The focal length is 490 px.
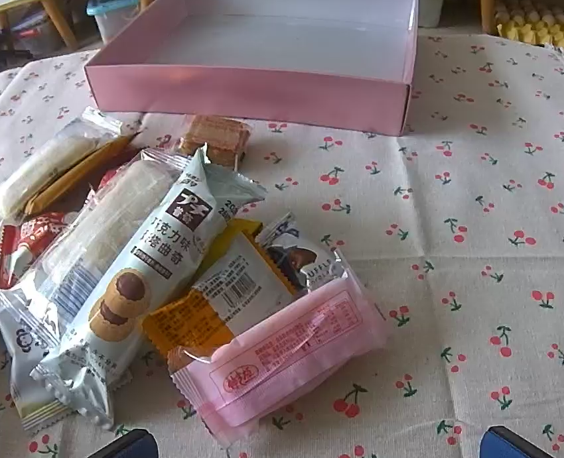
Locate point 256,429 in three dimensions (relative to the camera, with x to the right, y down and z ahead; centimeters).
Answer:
(-1.3, 9.1, 21.2)

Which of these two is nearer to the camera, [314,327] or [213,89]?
[314,327]

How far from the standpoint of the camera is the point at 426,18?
1153 millimetres

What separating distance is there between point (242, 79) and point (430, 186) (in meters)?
0.153

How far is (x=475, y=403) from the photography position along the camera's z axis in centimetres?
21.1

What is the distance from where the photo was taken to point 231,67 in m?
0.344

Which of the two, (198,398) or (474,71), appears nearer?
(198,398)

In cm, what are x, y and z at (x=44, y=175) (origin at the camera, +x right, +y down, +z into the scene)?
(-16.8, -4.3, 32.4)

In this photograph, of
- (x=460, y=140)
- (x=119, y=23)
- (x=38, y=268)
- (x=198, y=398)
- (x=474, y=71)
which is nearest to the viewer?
(x=198, y=398)

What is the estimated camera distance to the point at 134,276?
220mm

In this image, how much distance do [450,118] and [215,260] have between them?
23.0 cm

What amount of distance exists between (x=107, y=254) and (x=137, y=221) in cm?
2.4

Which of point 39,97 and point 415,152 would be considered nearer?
point 415,152

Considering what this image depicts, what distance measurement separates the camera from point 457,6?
121.5 cm

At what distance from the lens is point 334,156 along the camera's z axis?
340mm

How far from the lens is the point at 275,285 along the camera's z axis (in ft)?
0.821

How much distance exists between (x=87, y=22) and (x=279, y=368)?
1.369 meters

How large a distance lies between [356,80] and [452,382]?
0.207m

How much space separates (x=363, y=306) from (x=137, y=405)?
0.120 meters

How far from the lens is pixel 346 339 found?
0.706 ft

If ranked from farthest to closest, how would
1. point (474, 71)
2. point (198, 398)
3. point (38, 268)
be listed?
point (474, 71)
point (38, 268)
point (198, 398)

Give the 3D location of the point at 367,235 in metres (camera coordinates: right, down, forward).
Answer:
(0.050, 0.003, 0.288)

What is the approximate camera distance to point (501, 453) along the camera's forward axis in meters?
0.103
